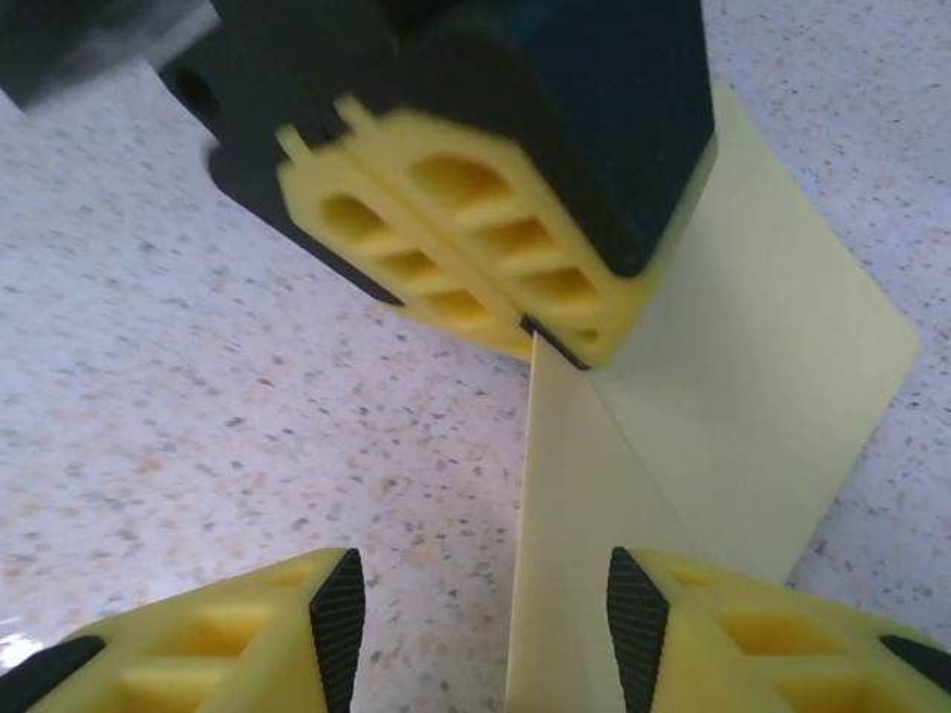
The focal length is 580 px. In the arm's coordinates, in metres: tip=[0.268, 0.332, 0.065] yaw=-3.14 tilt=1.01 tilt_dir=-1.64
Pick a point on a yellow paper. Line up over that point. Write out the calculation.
Yellow paper: pixel (764, 416)
Spot straight below the gripper: (461, 624)
Offset right in the picture ≈ 0.083 m
Offset up in the picture ≈ 0.052 m
Picture right, in the arm's axes = (cos(yaw), sin(yaw)) = (cos(-3.14), sin(-3.14)) = (-1.000, -0.002)
Picture up, in the arm's axes = (-sin(yaw), cos(yaw)) = (0.002, -1.000)
Move = offset right × picture right + offset up × picture up = 0.083 × (-1.000, -0.002) + 0.052 × (0.002, -1.000) = (-0.083, -0.052) m
Target = tip + move = (0.268, 0.332) + (-0.083, -0.052) = (0.185, 0.280) m
Length of the move = √((-0.083)² + (-0.052)²) = 0.098 m
Already lined up (within 0.02 m)? 0.098 ≥ 0.02, so no
